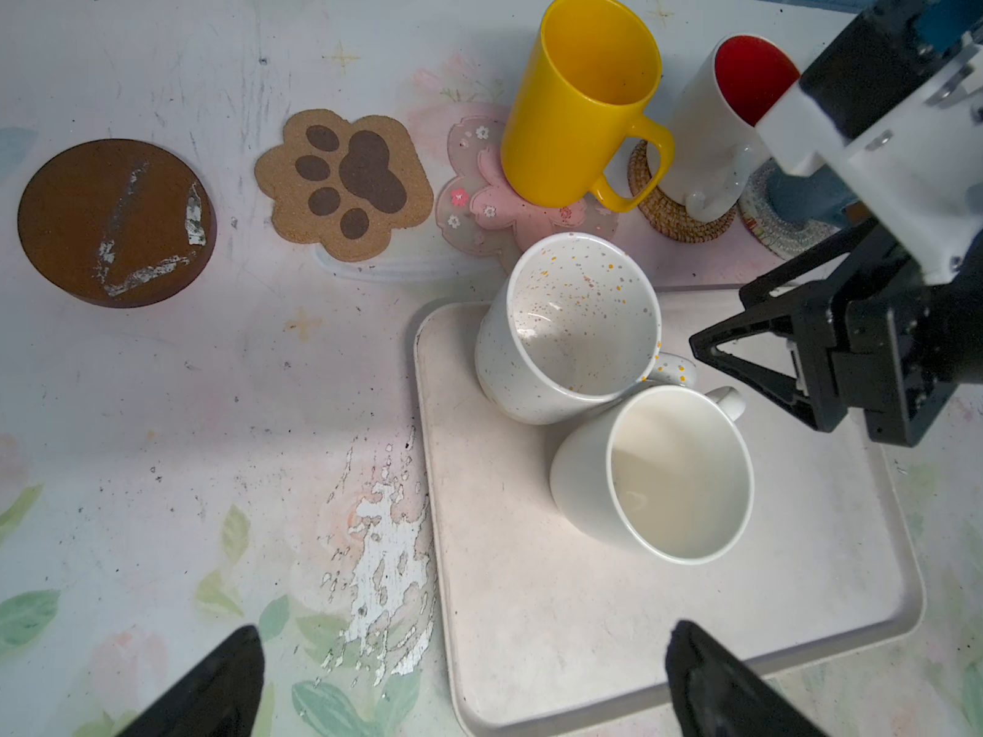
Q: What's the distance to the pale woven coaster seen at 665,213 from the camera position?
A. 62.2 centimetres B. 107.6 centimetres C. 36.0 centimetres D. 20.8 centimetres
A: C.
Q: How much distance separates the camera from the yellow cup seen at 595,67?
A. 28.9 centimetres B. 9.7 centimetres C. 5.7 centimetres D. 16.8 centimetres
A: A.
Q: How far is the pale woven coaster seen at 665,213 displaced sideways from the gripper fingers?
A. right by 17.4 centimetres B. left by 17.4 centimetres
A: A.
